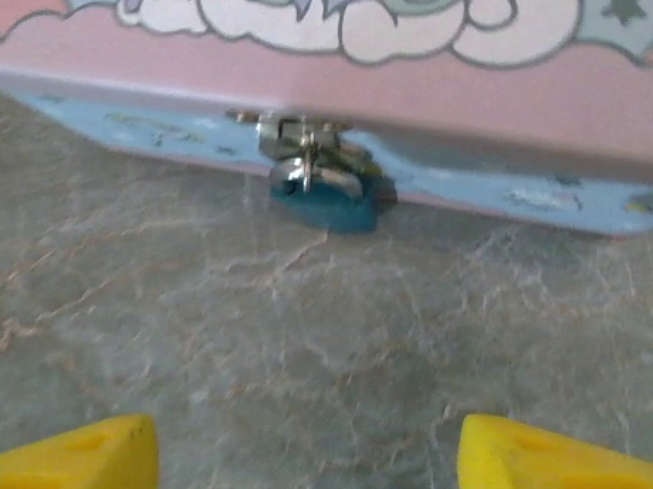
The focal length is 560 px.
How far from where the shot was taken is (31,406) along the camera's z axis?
16.8 centimetres

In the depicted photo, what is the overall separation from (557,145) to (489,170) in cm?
2.6

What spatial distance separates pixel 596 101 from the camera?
0.079 metres

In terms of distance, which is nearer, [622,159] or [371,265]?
[622,159]

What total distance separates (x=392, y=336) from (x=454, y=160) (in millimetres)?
64

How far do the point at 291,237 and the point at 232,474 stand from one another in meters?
0.069

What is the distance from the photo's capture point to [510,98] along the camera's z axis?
81 mm

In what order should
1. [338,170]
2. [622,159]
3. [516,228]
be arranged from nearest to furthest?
1. [622,159]
2. [338,170]
3. [516,228]

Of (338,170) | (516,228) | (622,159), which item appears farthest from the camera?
(516,228)

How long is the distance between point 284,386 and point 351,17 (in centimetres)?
10.4

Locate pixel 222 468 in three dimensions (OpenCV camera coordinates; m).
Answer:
(-0.029, 0.063, 0.156)

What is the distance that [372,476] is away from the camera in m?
0.150

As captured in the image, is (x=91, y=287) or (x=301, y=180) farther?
(x=91, y=287)

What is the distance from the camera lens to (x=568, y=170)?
0.289 feet

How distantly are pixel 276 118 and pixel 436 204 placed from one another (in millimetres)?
74

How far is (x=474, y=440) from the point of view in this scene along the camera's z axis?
0.286 ft

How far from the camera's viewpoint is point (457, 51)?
0.083 m

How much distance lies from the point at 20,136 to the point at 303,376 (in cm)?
12.2

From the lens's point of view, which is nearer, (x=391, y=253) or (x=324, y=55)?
(x=324, y=55)

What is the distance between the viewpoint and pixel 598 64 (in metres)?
0.079

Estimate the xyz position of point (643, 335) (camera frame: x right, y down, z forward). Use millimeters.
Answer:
(80, 23, 143)

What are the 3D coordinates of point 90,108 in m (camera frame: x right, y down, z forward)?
(-0.053, -0.031, 0.122)

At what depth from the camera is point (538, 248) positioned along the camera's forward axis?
5.88 inches
